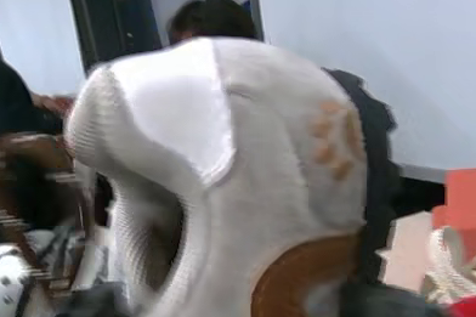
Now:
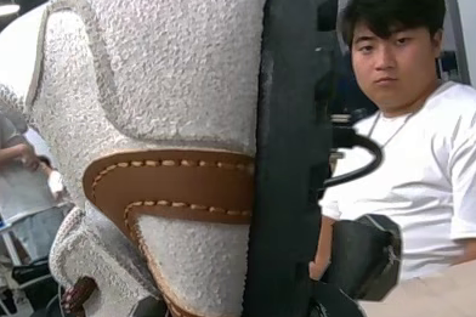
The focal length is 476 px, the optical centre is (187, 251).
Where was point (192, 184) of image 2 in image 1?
moved
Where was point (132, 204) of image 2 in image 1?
moved
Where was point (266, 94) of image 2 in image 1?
moved
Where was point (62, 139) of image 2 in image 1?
moved
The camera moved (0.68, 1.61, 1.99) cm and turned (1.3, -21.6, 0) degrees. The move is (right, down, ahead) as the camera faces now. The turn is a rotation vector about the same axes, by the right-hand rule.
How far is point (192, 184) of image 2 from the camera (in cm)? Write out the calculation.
In image 1: it moved, so can't triangulate
Estimated depth ≈ 7.0 cm
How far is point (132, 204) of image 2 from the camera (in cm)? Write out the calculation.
In image 1: it moved, so can't triangulate
Estimated depth ≈ 7.3 cm
